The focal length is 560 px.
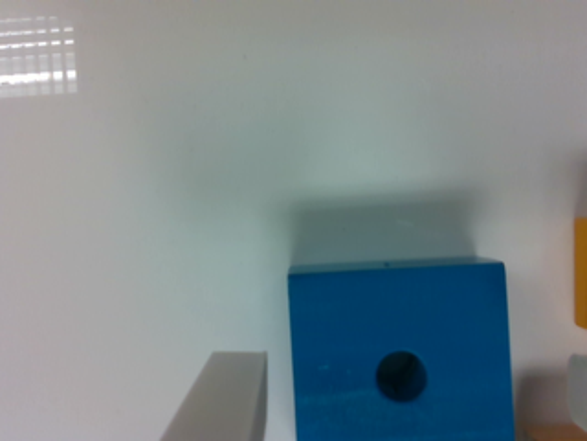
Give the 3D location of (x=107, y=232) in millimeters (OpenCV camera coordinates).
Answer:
(-70, 5, 210)

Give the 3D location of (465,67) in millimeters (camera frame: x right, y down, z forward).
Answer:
(62, -56, 207)

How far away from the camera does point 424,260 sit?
0.667 feet

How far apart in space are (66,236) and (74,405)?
0.063 metres

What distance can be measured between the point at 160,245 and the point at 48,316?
4.9cm

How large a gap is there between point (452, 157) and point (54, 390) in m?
0.171

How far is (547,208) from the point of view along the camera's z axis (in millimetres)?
208

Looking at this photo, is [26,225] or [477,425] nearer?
[477,425]

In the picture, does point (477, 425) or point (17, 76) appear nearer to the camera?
point (477, 425)

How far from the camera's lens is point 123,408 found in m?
0.211

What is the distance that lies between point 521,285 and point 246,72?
0.522ft

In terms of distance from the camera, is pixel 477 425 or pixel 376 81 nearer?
pixel 477 425

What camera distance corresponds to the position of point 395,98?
208 mm

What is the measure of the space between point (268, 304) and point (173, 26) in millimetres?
108

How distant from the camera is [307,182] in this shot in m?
0.209

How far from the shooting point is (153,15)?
208 mm

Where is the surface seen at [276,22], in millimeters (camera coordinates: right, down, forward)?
(-7, -72, 208)

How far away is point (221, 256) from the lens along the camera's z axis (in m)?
0.210

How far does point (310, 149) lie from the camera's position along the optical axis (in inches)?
8.21

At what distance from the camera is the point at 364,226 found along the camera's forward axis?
0.685ft
